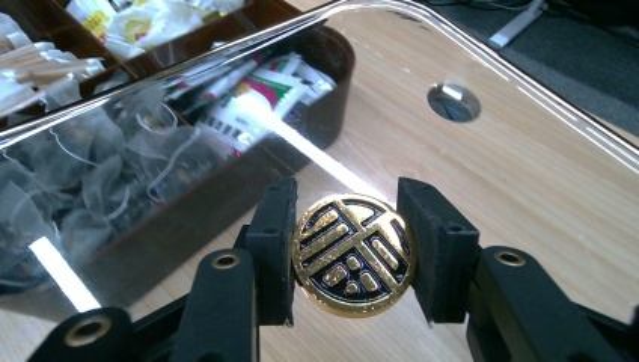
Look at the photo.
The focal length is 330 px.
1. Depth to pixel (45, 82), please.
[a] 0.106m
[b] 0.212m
b
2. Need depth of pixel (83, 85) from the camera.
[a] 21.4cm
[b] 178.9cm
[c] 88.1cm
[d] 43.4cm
a
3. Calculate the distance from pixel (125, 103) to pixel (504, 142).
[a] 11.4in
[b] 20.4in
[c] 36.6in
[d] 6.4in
a
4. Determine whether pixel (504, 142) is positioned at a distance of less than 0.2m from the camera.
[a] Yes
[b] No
b
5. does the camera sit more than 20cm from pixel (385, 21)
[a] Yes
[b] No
a
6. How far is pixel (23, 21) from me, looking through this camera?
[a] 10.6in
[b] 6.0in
a
